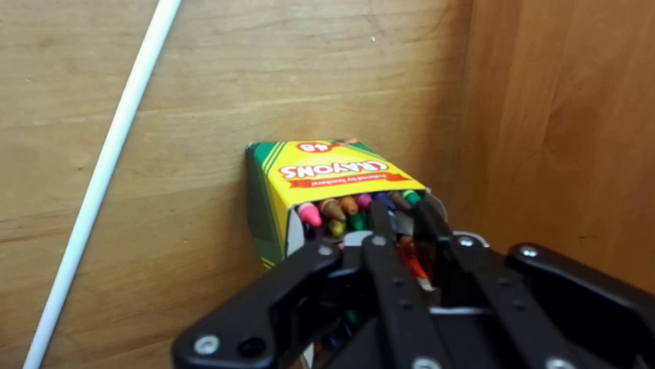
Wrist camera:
From this vantage point, how far off is the box @ (336, 168)?
0.201 m
How far into the scene is the surface at (87, 122), counting from the camera?
0.192 m
Checking: how far is the surface at (594, 151) from my camera right now?
0.195 m
